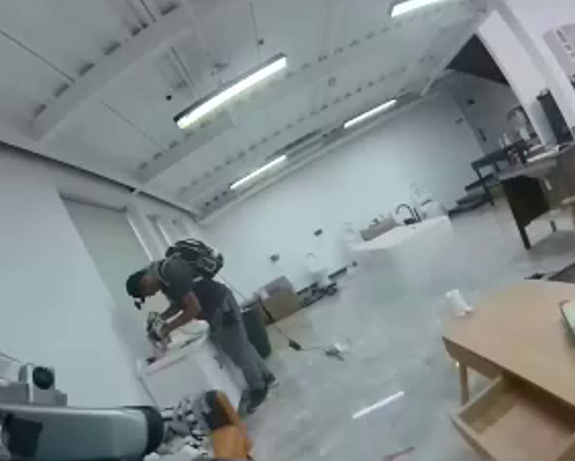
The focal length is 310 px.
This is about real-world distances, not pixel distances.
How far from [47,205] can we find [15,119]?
720 millimetres

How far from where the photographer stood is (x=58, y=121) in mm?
1917

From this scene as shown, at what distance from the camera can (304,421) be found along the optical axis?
180.5 cm

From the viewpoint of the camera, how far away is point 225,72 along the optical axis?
3.10 metres

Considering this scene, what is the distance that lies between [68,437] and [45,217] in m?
2.40

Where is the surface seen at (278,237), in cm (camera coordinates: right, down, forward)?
(-14.8, 11.4, 524.1)

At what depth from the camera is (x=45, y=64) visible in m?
1.63

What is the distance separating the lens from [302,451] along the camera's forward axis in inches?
58.04

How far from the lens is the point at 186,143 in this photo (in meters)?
3.82

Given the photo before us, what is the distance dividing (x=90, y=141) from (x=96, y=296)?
163.6cm

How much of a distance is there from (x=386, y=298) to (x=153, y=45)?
3.39m

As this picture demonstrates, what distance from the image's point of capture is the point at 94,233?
2.70 meters

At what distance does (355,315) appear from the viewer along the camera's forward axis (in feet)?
11.77

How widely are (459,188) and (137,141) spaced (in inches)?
206.73

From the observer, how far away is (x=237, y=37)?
2.71m

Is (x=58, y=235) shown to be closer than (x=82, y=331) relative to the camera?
No

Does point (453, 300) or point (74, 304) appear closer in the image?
point (453, 300)

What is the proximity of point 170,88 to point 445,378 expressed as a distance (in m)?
3.19

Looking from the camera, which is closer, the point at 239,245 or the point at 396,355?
the point at 396,355

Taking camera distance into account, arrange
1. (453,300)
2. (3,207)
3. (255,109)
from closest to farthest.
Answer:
(453,300) < (3,207) < (255,109)

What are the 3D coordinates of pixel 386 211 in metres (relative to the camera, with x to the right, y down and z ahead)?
(1.678, -0.355, 5.410)

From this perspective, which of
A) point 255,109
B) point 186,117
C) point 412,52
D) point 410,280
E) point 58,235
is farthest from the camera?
point 412,52

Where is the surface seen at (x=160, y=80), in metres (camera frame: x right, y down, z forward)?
(-1.071, -1.398, 2.600)
